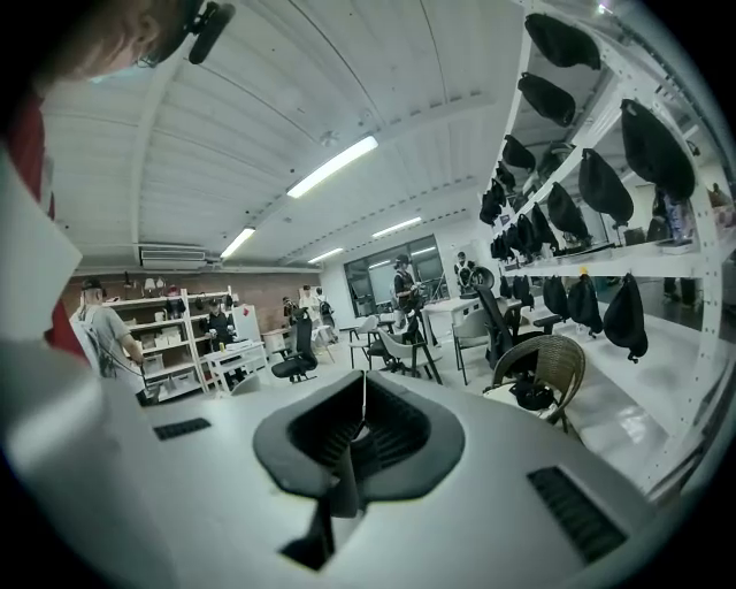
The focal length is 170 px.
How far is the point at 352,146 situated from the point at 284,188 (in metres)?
1.320

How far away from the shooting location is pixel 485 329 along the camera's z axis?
1347 millimetres

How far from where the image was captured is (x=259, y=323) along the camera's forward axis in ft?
13.269

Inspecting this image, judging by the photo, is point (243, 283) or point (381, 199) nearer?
point (381, 199)

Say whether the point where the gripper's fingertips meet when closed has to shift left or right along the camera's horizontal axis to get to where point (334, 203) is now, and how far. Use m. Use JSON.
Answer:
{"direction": "left", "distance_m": 0.604}

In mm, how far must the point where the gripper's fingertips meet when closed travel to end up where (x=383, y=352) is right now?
2015

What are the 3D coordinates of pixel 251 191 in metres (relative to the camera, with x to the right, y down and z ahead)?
(-1.640, -1.345, 1.987)

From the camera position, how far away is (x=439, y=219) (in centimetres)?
436.4

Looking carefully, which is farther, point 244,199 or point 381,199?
point 381,199

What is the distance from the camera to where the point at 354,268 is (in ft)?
15.465

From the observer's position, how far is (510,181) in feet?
2.787

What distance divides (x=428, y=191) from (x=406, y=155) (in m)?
1.282

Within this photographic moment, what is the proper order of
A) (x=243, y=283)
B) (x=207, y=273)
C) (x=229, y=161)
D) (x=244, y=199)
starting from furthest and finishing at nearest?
(x=243, y=283), (x=207, y=273), (x=244, y=199), (x=229, y=161)

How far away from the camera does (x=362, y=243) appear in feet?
15.121

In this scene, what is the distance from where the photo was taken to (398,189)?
2918 mm

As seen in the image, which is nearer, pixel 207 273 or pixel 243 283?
pixel 207 273

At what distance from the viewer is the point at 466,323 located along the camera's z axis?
56.97 inches

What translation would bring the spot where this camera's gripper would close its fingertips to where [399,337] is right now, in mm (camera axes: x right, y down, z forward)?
(368, 521, 1790)

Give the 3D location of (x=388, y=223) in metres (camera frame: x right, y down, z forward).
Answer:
(0.504, -1.564, 4.116)

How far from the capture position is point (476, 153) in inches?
81.48

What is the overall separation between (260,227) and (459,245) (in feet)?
15.224

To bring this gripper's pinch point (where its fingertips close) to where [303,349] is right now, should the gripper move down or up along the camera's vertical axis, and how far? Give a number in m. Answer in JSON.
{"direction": "down", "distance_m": 0.804}

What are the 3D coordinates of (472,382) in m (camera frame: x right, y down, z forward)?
(1.083, 0.992, 1.504)

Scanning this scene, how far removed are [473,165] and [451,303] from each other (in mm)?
2455

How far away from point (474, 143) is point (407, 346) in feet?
9.519

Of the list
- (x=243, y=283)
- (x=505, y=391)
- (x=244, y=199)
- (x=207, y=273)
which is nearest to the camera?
(x=505, y=391)

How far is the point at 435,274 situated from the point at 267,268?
15.146 feet
